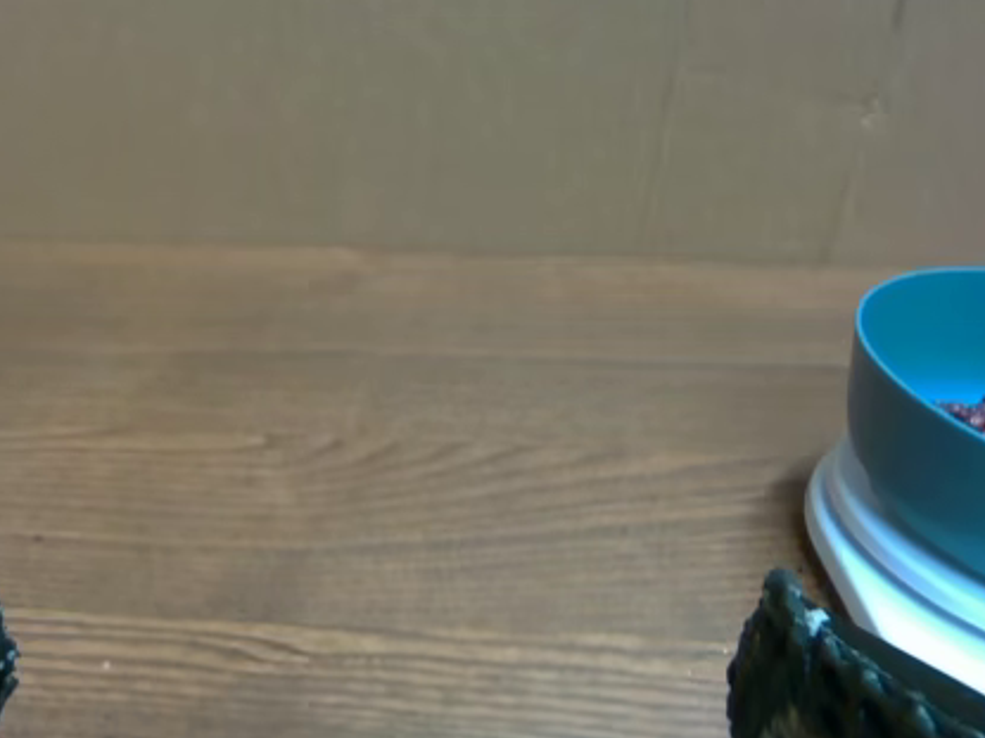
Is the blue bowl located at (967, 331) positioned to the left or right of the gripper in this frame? Right.
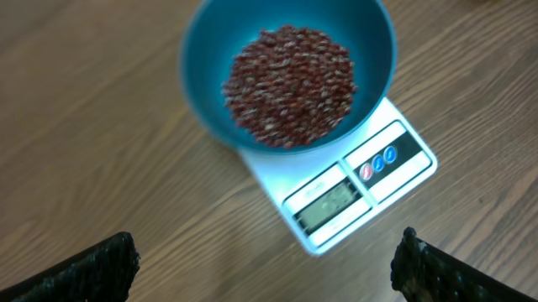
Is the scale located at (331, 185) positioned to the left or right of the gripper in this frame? Right.
